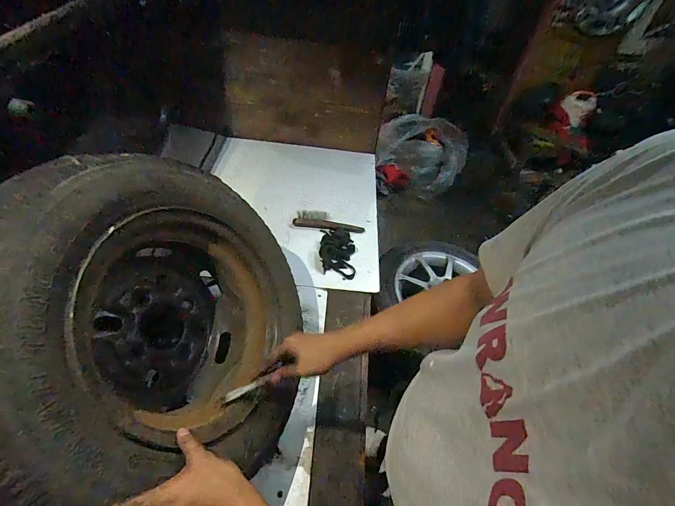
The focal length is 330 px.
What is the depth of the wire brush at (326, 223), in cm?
97.5
